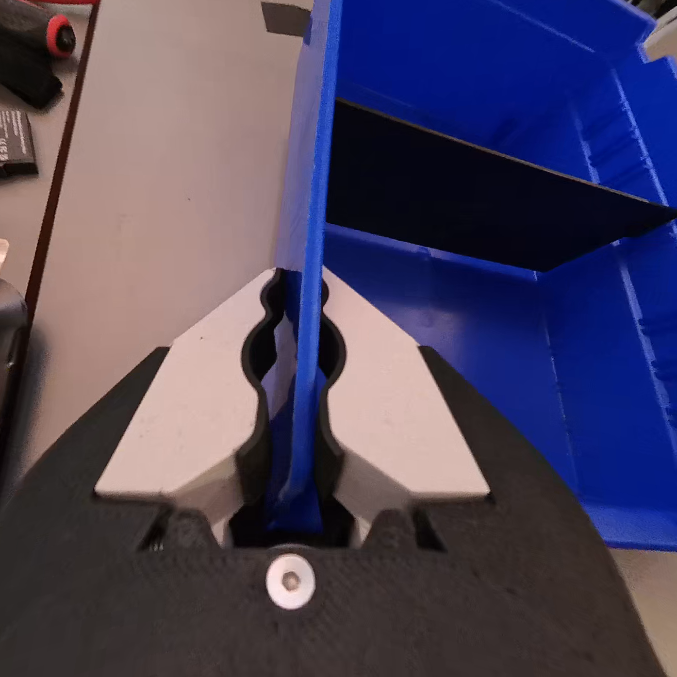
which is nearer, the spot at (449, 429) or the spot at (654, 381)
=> the spot at (449, 429)
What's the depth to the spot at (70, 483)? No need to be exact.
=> 6cm
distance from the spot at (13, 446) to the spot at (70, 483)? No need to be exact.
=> 15cm
